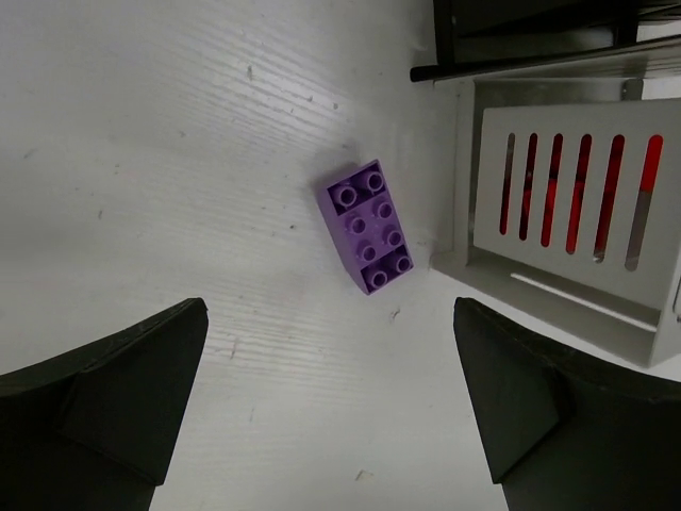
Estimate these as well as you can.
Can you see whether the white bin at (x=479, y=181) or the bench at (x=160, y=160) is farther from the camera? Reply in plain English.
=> The white bin lies farther out.
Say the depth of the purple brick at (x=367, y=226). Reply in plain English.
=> Around 8.2in.
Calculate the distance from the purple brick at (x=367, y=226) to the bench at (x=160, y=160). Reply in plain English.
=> Around 3.9in.
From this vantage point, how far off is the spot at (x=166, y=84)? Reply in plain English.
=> I'd say 6.7in.
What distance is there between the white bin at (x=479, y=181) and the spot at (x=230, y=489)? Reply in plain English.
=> Roughly 8.8in in a straight line.
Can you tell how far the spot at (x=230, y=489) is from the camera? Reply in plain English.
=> It's 9.3in away.
